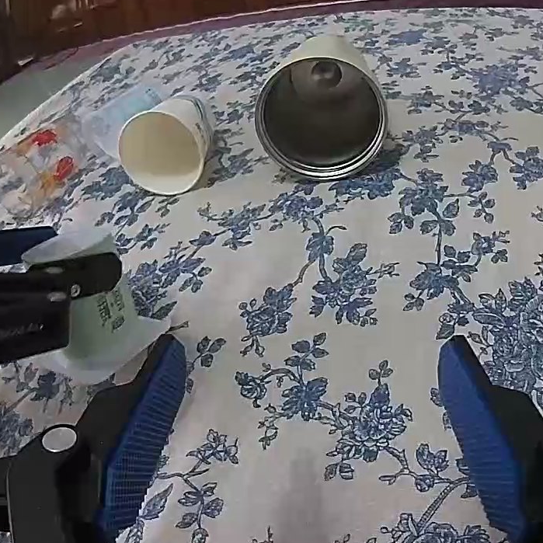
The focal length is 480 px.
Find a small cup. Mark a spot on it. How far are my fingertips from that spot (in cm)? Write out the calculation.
Where the fingertips would meet: pixel (316, 357), depth ≈ 12.9 cm
Small cup: pixel (165, 141), depth ≈ 35.4 cm
Forward = object depth - fingertip depth = 35.4 - 12.9 = 22.5 cm
Right of the fingertips ≈ -11.4 cm
Down from the fingertips ≈ -10.1 cm
Total distance = sqrt(forward^2 + right^2 + down^2) = sqrt(22.5^2 + (-11.4)^2 + (-10.1)^2) = 27.2 cm
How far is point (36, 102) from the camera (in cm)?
70.9
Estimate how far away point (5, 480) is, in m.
0.061
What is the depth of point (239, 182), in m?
0.362
